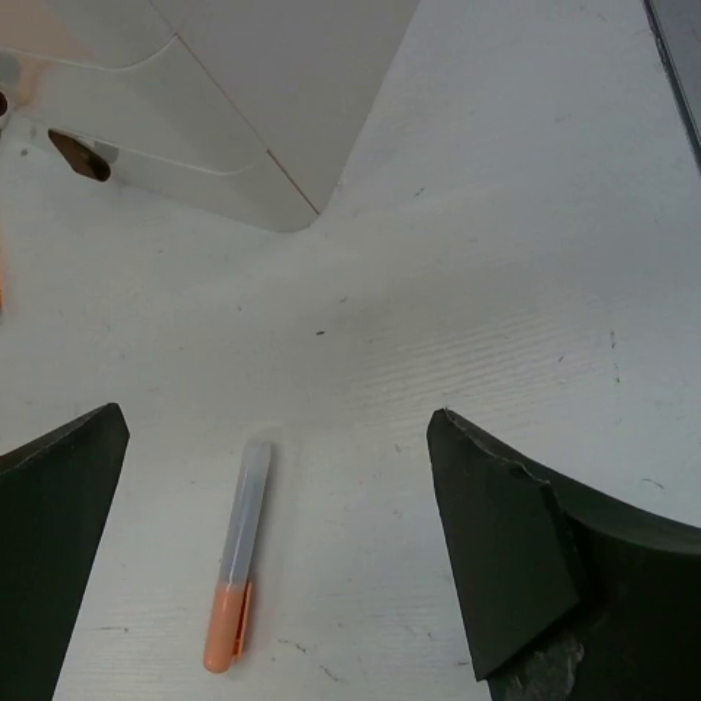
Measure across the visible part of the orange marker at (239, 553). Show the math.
Real span ≈ 11.7 cm
Edge pixels: (219, 672), (260, 439)
Span in the image = √((260 - 219)² + (672 - 439)²) = 237 px
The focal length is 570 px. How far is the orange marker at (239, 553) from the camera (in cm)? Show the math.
Depth = focal length · real span / span in the image = 570 · 11.7 / 237 = 28.1 cm
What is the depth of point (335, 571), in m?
0.288
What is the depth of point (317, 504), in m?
0.296
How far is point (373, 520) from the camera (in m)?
0.285
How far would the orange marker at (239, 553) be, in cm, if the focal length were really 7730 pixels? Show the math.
Depth = focal length · real span / span in the image = 7730 · 11.7 / 237 = 381.6 cm
